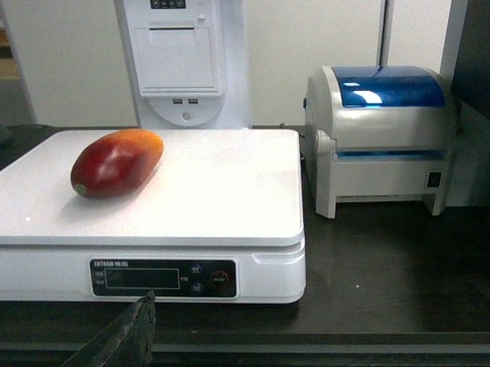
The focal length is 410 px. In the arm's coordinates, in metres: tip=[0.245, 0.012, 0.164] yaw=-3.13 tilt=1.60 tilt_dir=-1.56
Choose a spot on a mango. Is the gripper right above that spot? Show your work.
Mango: at (116, 162)
Going straight down, the gripper lands: below the image
Offset right in the image ≈ -0.166 m
Offset up in the image ≈ 0.286 m
Image right, in the arm's axes = (cos(yaw), sin(yaw)) = (cos(-3.13), sin(-3.13)) = (-1.000, -0.012)
Image up, in the arm's axes = (-sin(yaw), cos(yaw)) = (0.012, -1.000)
Move = offset right · image right + offset up · image up = -0.166 · (-1.000, -0.012) + 0.286 · (0.012, -1.000) = (0.169, -0.284) m
Target = tip + move = (0.245, 0.012) + (0.169, -0.284) = (0.414, -0.272) m
Length of the move = √(0.169² + (-0.284)²) = 0.330 m
Lined up (within 0.02 m)? 0.330 ≥ 0.02, so no
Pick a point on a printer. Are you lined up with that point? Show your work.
Printer: at (386, 140)
Going straight down, the gripper lands: below the image
Offset right in the image ≈ 0.116 m
Offset up in the image ≈ 0.403 m
Image right, in the arm's axes = (cos(yaw), sin(yaw)) = (cos(-3.13), sin(-3.13)) = (-1.000, -0.012)
Image up, in the arm's axes = (-sin(yaw), cos(yaw)) = (0.012, -1.000)
Move = offset right · image right + offset up · image up = 0.116 · (-1.000, -0.012) + 0.403 · (0.012, -1.000) = (-0.111, -0.404) m
Target = tip + move = (0.245, 0.012) + (-0.111, -0.404) = (0.134, -0.392) m
Length of the move = √((-0.111)² + (-0.404)²) = 0.419 m
Lined up (within 0.02 m)? 0.419 ≥ 0.02, so no
